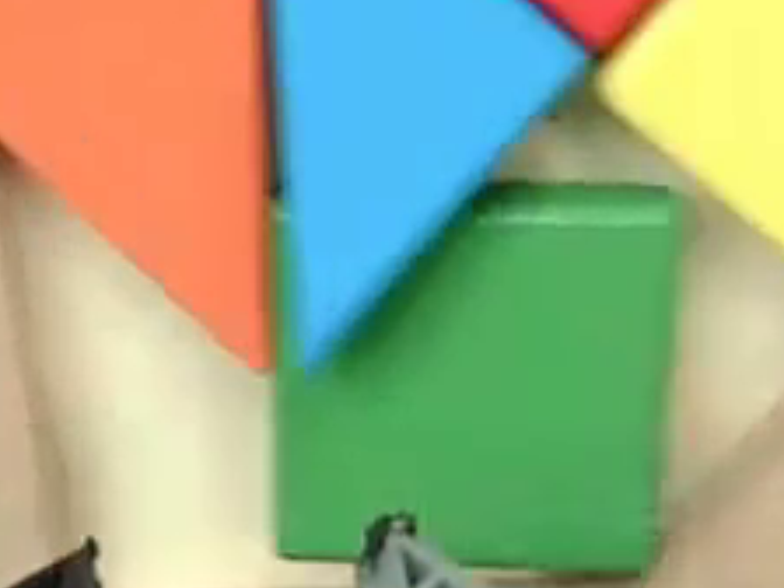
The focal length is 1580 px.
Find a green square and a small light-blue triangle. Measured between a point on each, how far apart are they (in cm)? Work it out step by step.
Green square: pixel (491, 411), depth ≈ 14.0 cm
Small light-blue triangle: pixel (414, 68), depth ≈ 12.8 cm
Offset in the image plane ≈ 2.9 cm
Depth offset = 14.0 − 12.8 = 1.2 cm
Straight-line distance = √(offset in the image plane² + depth offset²) = √(2.9² + 1.2²) = 3.1 cm
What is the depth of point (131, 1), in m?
0.131
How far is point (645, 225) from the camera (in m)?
0.133
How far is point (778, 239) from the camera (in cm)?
13.3
